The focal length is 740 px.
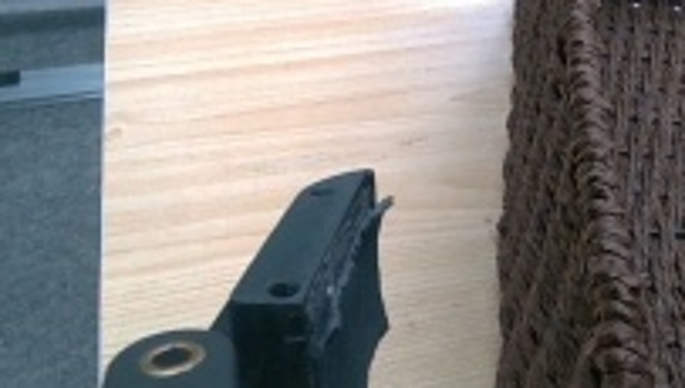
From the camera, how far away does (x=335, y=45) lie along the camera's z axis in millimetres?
397

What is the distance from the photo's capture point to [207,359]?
70 millimetres

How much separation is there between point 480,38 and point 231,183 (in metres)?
0.165

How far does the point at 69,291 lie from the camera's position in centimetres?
107.4

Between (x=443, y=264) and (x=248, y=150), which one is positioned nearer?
(x=443, y=264)

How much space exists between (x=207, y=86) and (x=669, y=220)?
0.228 m

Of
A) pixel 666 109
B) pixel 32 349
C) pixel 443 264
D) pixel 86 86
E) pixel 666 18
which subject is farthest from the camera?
pixel 86 86

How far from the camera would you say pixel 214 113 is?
14.20 inches

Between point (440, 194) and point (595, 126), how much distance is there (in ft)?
0.505

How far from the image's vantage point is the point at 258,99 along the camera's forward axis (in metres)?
0.367

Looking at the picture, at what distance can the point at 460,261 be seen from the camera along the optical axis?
29.0 centimetres

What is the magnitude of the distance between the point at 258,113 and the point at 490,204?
4.78 inches

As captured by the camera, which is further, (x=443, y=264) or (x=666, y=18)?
(x=666, y=18)

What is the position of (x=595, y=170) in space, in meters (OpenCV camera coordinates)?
(0.056, -0.005, 0.156)

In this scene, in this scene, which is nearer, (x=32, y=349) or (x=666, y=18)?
(x=666, y=18)

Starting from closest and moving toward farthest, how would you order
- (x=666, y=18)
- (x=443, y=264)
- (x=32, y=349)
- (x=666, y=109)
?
(x=443, y=264)
(x=666, y=109)
(x=666, y=18)
(x=32, y=349)

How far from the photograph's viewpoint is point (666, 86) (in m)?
0.338

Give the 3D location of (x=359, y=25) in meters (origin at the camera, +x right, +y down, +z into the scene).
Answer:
(0.011, -0.094, 0.410)

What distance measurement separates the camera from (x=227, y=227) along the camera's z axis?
309 millimetres

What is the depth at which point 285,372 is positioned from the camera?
7.5 centimetres

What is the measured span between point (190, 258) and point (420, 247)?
8.9 cm

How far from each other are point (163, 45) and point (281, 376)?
1.140 ft

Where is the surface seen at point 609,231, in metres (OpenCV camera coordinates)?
(0.052, 0.007, 0.137)
